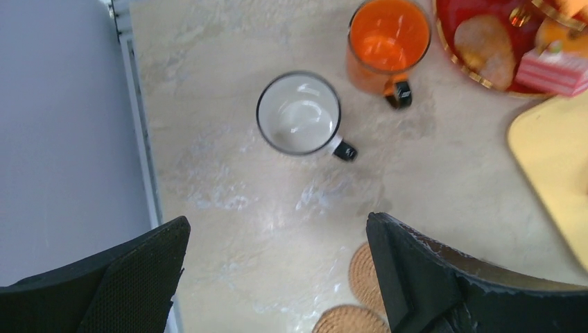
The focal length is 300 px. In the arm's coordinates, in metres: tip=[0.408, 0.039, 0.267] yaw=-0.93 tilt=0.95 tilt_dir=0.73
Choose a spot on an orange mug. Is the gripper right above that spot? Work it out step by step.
Orange mug: at (388, 36)
Where the gripper would land: (312, 210)
Offset right in the picture ≈ 0.098 m
Offset up in the picture ≈ 0.220 m
Picture right, in the arm's axes = (cos(yaw), sin(yaw)) = (cos(-0.93), sin(-0.93)) = (0.598, -0.802)
Picture up, in the arm's axes = (-sin(yaw), cos(yaw)) = (0.802, 0.598)
Move = offset right × picture right + offset up × picture up = 0.098 × (0.598, -0.802) + 0.220 × (0.802, 0.598) = (0.235, 0.053) m
Goal = tip + move = (0.408, 0.039) + (0.235, 0.053) = (0.643, 0.092) m
Length of the move = √(0.235² + 0.053²) = 0.241 m
Lined up (within 0.02 m)? 0.241 ≥ 0.02, so no
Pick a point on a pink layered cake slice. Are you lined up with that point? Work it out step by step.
Pink layered cake slice: at (552, 72)
Where the gripper would land: (312, 210)
Offset right in the picture ≈ 0.274 m
Offset up in the picture ≈ 0.158 m
Picture right, in the arm's axes = (cos(yaw), sin(yaw)) = (cos(-0.93), sin(-0.93)) = (0.598, -0.802)
Picture up, in the arm's axes = (-sin(yaw), cos(yaw)) = (0.802, 0.598)
Move = offset right × picture right + offset up × picture up = 0.274 × (0.598, -0.802) + 0.158 × (0.802, 0.598) = (0.291, -0.125) m
Goal = tip + move = (0.408, 0.039) + (0.291, -0.125) = (0.699, -0.086) m
Length of the move = √(0.291² + (-0.125)²) = 0.317 m
Lined up (within 0.02 m)? 0.317 ≥ 0.02, so no
